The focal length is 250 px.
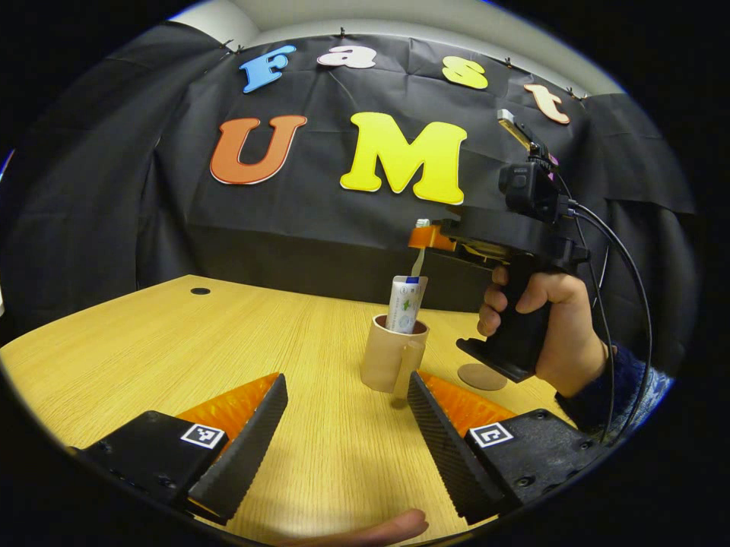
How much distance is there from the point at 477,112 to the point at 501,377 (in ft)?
2.827

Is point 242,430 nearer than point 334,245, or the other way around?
point 242,430

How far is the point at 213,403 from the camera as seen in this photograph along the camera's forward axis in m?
0.087

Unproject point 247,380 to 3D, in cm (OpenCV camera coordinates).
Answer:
(-13.7, 14.3, 23.6)

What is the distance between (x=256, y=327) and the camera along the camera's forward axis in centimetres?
38.6

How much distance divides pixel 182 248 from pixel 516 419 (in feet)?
2.711

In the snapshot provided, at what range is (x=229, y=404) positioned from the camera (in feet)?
0.297

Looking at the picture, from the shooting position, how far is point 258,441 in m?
0.077

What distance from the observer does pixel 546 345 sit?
0.138 m

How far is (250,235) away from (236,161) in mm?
263

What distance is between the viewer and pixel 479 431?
0.067 meters

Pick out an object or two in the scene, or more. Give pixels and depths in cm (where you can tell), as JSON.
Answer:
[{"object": "white toothpaste tube", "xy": [406, 304], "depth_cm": 25.4}, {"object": "white toothbrush", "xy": [417, 262]}, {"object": "wooden desktop", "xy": [186, 349], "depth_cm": 25.2}, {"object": "round brown coaster", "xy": [481, 376], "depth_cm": 32.3}, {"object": "tan cup", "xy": [390, 365], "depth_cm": 26.1}]

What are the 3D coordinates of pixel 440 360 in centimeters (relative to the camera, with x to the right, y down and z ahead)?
(12.9, 16.5, 37.2)

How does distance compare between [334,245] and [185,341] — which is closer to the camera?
[185,341]

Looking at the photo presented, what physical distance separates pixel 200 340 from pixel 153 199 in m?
0.611

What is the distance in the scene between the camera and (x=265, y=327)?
0.392m

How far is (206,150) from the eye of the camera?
0.539 metres

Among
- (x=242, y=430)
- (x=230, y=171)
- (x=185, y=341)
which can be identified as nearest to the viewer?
(x=242, y=430)
